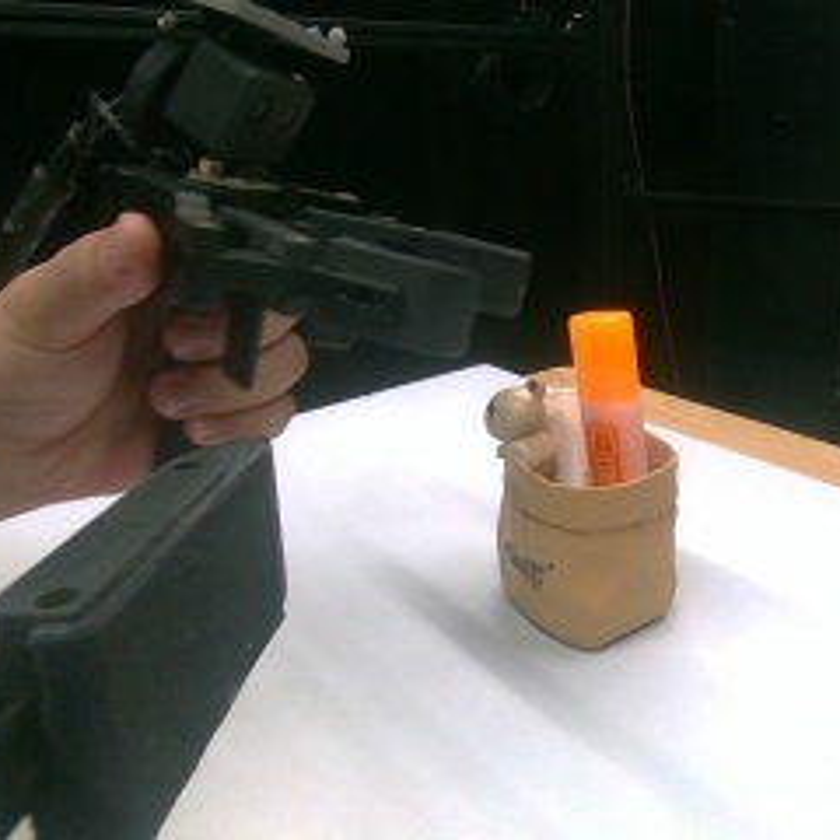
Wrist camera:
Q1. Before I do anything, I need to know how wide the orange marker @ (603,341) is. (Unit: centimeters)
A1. 2.4 cm

